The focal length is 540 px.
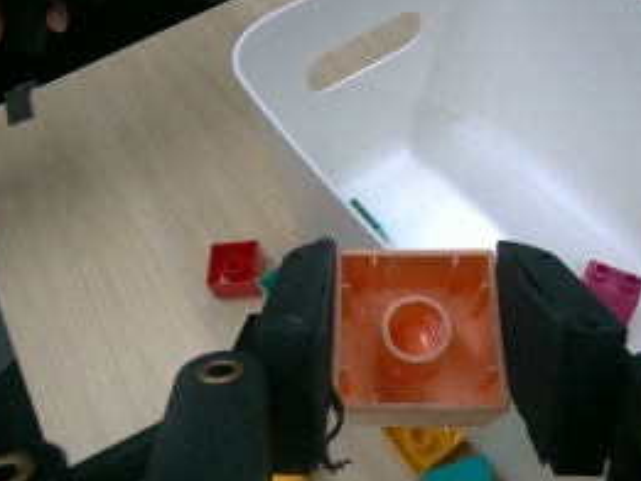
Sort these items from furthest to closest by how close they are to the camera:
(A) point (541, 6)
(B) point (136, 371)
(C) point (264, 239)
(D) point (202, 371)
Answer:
1. (C) point (264, 239)
2. (B) point (136, 371)
3. (A) point (541, 6)
4. (D) point (202, 371)

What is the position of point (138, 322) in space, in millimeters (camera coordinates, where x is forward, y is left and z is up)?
(360, 117, -54)

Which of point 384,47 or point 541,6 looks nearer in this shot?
point 541,6

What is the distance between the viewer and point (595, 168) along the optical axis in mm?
321

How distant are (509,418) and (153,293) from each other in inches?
10.09

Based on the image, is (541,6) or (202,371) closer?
(202,371)

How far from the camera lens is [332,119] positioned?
343mm

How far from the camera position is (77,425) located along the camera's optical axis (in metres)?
0.328

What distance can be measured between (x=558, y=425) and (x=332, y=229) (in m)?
0.184

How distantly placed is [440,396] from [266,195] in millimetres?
320

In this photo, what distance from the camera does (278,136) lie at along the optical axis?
9.25 inches

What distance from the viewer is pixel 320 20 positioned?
0.951 feet

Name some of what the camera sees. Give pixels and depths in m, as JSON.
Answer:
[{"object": "magenta brick", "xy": [615, 285], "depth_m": 0.283}, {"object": "square hollow-backed building brick", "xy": [416, 334], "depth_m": 0.101}]

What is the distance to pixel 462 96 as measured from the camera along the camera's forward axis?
0.380 m

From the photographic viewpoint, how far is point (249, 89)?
0.797 feet

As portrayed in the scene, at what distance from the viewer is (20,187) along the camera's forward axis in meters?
0.443

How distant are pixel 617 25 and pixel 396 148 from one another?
0.167m

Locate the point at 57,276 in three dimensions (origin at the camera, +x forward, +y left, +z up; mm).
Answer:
(390, 182, -25)
